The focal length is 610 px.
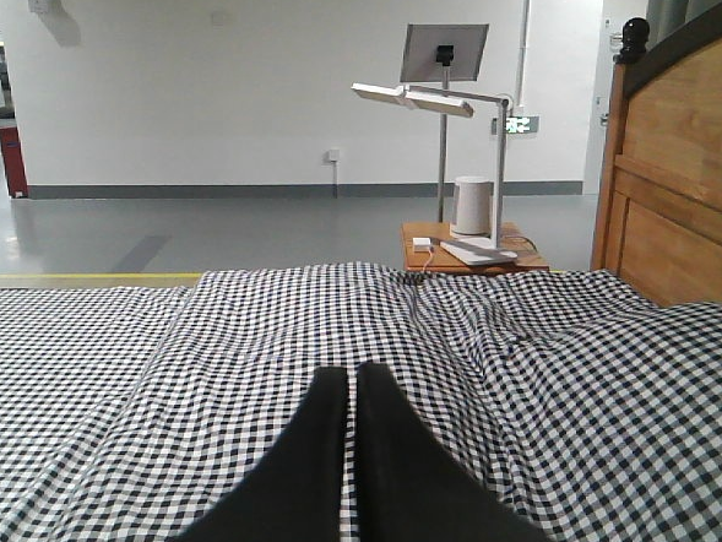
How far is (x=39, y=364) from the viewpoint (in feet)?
3.764

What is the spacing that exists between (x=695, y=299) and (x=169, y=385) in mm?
936

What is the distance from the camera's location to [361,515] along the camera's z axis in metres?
0.098

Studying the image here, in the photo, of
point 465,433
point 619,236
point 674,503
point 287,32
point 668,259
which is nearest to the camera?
point 674,503

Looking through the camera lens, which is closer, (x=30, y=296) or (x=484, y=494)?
(x=484, y=494)

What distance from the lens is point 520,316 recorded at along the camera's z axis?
1206mm

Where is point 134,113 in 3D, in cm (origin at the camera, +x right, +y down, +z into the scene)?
(-161.1, -112.3, 431.4)

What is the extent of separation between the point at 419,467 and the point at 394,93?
1.520 m

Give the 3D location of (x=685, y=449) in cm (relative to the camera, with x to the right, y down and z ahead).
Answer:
(33.3, 18.3, 63.9)

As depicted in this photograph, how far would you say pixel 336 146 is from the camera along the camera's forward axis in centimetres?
442.4

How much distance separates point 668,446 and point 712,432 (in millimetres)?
45

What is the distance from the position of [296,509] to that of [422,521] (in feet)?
0.051

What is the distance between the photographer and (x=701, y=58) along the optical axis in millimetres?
1119

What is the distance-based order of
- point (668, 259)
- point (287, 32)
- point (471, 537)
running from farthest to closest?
point (287, 32)
point (668, 259)
point (471, 537)

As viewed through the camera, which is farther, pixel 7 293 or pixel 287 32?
pixel 287 32

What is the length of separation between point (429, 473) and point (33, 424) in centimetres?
103.1

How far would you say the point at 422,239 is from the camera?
191.1 cm

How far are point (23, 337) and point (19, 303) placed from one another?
0.221 m

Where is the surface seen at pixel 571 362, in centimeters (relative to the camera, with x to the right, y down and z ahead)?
(29.2, 12.6, 85.4)

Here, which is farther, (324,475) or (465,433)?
(465,433)

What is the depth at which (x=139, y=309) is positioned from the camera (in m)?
1.396

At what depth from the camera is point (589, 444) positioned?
0.736 metres

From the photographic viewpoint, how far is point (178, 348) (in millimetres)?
1065
